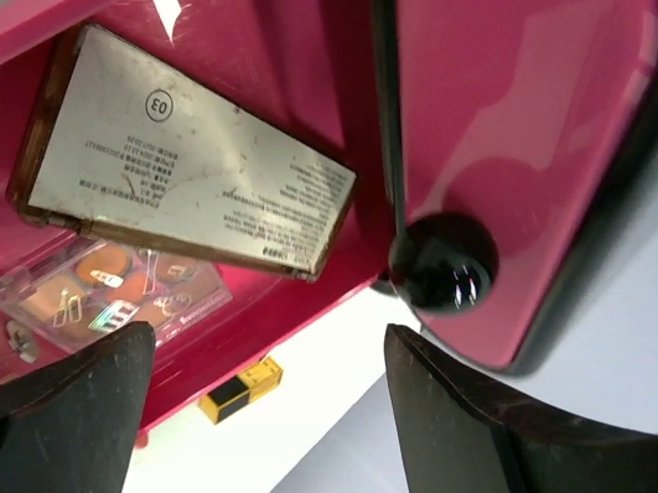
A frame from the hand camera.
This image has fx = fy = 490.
Operator: Exceeds 3 inches in width: the brown-edged compact at pixel x=182, y=157? Reply YES or NO.
Robot: NO
Operator: What is the true 3D distance from the open pink drawer at pixel x=517, y=126 to the eyeshadow palette at pixel x=102, y=294?
Robot: 5.7 inches
